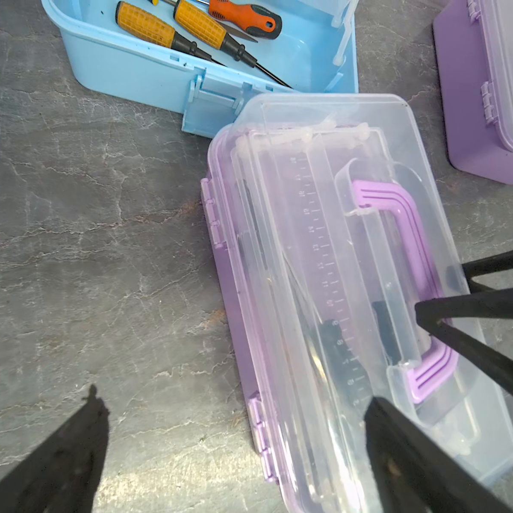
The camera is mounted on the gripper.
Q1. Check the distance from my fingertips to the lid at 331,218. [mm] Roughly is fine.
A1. 120 mm.

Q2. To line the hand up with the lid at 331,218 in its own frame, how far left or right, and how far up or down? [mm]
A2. Right: 61 mm and up: 28 mm.

